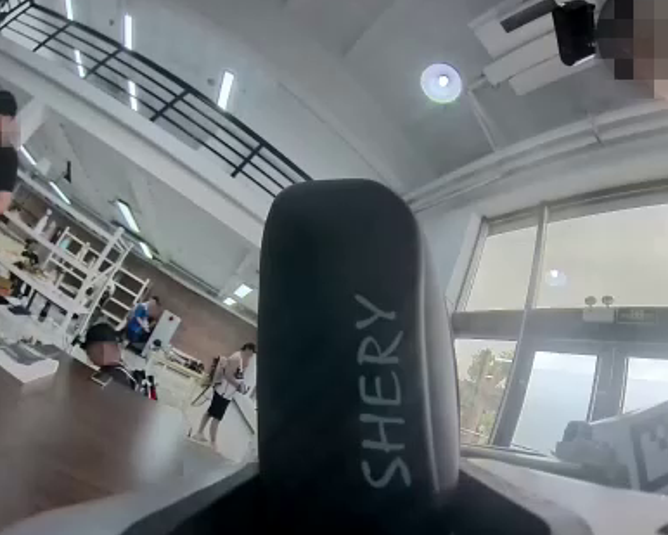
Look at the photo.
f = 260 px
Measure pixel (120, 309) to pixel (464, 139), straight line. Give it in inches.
About 323.8 in
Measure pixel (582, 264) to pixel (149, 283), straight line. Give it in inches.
About 327.3 in
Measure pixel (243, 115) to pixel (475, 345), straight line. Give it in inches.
About 178.5 in
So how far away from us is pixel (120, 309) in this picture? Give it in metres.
About 5.788 m
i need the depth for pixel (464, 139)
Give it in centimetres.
About 377.0 cm
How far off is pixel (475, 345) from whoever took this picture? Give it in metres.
About 2.551 m
